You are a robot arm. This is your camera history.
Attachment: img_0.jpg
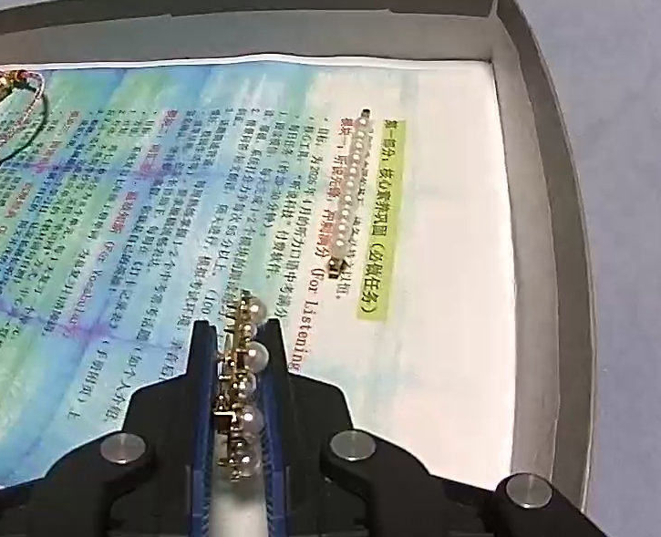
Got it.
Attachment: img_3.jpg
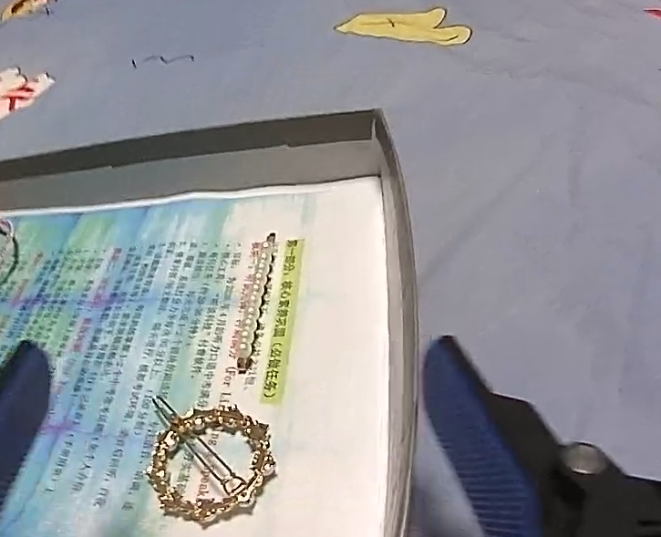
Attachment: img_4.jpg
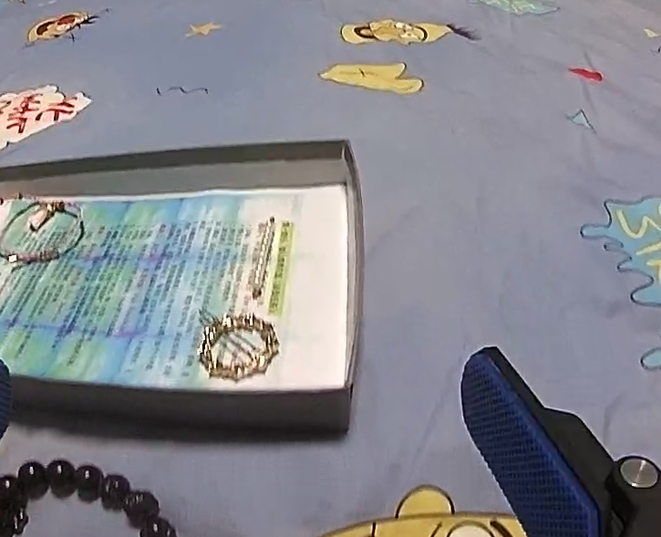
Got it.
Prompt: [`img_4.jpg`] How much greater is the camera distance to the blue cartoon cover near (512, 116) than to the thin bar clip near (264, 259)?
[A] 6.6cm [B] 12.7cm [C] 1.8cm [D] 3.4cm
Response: B

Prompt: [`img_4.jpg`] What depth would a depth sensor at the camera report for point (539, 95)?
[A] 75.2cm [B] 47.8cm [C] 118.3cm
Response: B

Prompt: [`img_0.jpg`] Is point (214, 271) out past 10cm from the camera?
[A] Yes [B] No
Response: A

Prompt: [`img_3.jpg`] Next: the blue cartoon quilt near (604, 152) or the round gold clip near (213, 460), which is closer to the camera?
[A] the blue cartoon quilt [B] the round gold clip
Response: B

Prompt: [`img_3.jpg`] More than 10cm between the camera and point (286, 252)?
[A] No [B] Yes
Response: B

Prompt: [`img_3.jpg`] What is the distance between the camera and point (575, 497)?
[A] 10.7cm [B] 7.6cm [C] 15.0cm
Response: B

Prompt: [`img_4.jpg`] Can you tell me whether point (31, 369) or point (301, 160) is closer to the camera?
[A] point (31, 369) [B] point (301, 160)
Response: A

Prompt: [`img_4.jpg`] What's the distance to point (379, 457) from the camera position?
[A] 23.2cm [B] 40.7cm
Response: A

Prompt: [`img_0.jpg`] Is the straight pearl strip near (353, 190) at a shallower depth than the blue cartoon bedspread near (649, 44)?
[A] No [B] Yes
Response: B

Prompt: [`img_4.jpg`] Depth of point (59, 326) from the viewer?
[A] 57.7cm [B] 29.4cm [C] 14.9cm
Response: B

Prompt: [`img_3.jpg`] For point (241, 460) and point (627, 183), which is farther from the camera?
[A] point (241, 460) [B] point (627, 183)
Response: B

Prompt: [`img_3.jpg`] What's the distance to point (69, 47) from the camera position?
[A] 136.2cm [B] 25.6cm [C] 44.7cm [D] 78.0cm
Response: C

